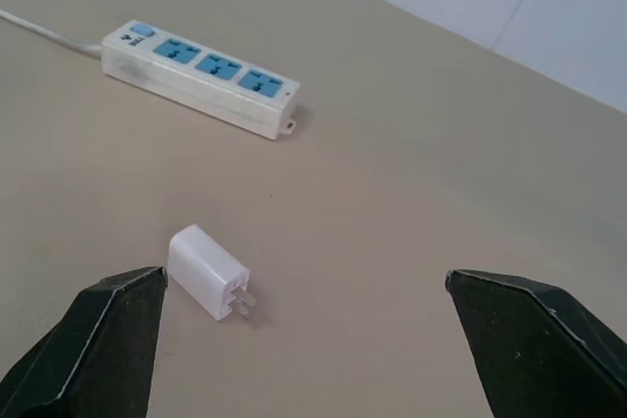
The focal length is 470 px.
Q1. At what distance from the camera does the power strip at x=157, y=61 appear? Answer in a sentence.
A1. Relative to the camera, the power strip at x=157, y=61 sits at a depth of 0.352 meters.

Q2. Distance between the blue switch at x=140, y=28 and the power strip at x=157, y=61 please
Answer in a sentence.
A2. The actual distance between the blue switch at x=140, y=28 and the power strip at x=157, y=61 is close to 0.047 meters.

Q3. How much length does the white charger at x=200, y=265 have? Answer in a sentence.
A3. Taking its longest dimension, the white charger at x=200, y=265 measures about 0.059 meters.

